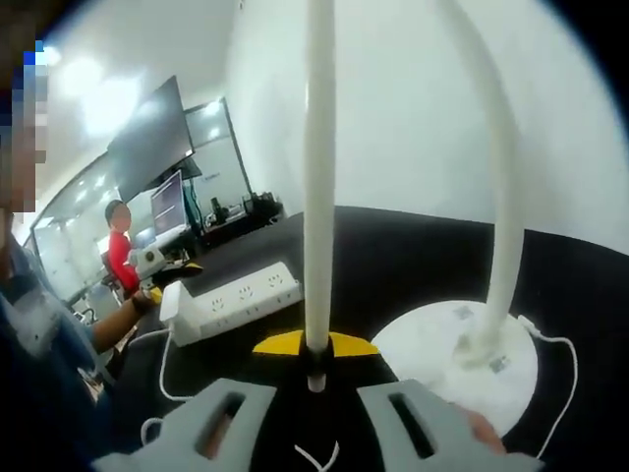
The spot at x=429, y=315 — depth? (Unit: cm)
About 15.7 cm
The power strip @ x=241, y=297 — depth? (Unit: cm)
About 25.9 cm
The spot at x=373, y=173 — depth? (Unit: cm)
About 57.2 cm
